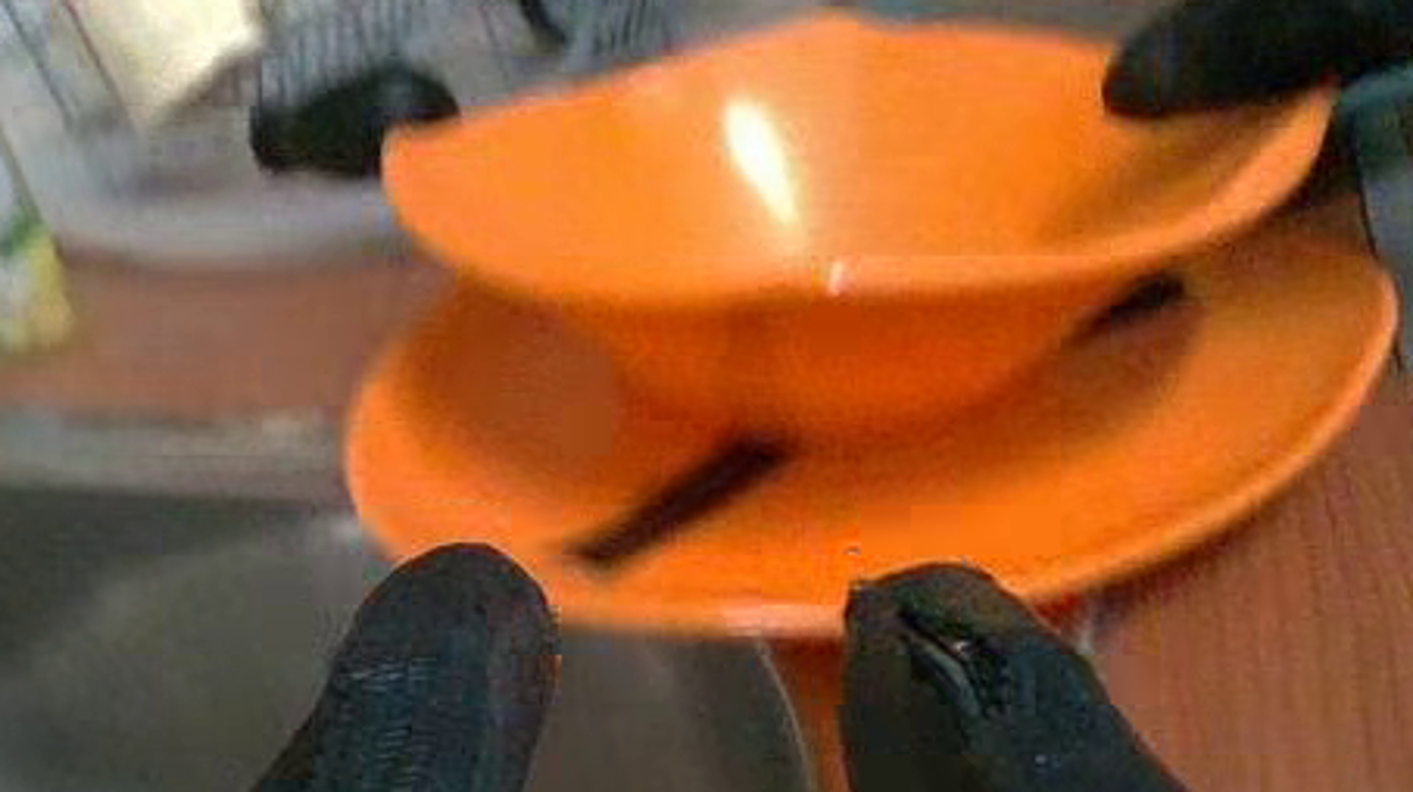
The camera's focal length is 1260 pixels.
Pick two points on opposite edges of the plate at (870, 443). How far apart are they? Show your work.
Real size: about 19.7 cm
Endpoints: (351, 480), (1356, 410)
Size in pixels = sqrt((1356 - 351)^2 + (480 - 410)^2) = 1007 px
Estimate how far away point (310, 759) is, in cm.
7.1
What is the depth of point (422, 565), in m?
0.097
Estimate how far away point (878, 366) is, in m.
0.225
